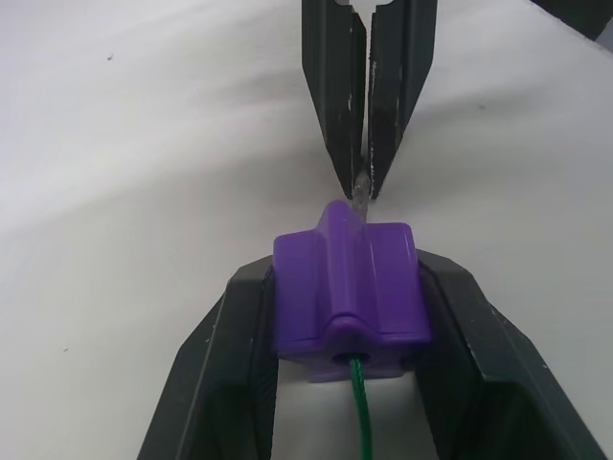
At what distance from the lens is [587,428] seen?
0.05 m

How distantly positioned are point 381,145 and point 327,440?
0.07 m

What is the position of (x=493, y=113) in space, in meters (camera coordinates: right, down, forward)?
(0.059, -0.037, 0.118)

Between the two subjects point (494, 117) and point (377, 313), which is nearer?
point (377, 313)

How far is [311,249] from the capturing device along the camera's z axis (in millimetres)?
83

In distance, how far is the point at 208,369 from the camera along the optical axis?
60 millimetres

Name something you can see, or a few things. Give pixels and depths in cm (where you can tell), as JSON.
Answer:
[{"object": "purple cube", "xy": [347, 287], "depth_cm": 6.9}, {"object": "lace", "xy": [360, 402]}]

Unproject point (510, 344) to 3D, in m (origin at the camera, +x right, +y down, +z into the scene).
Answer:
(0.033, 0.019, 0.061)

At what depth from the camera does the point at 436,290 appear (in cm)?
7.1

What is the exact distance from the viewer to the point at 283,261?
0.08 meters

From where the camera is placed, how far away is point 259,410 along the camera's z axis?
65mm

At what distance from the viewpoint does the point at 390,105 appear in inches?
3.77

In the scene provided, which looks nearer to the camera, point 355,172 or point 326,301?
point 326,301

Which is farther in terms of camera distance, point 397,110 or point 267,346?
point 397,110

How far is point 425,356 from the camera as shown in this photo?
0.08 meters

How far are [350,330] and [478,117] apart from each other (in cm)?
8.8

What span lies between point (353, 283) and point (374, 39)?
6.1 cm

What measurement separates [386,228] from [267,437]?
0.05m
